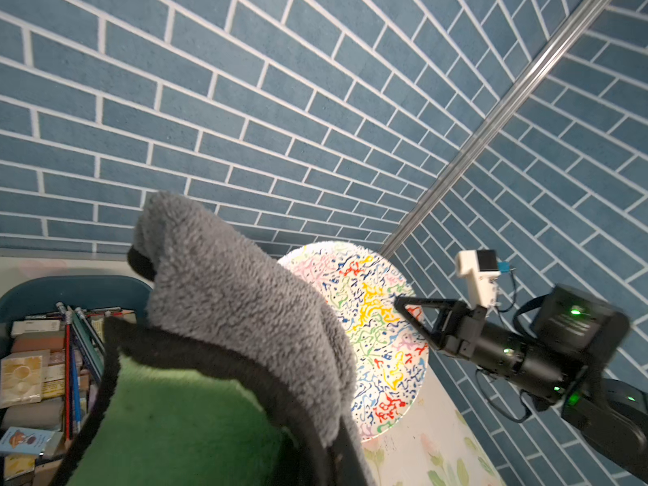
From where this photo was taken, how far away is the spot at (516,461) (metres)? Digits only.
0.616

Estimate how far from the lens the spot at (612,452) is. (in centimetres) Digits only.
25.3

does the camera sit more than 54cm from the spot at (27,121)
No.

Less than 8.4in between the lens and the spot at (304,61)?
No.

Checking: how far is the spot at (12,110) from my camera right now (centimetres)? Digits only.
31.3

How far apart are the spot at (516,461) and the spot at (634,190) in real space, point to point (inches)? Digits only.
23.2

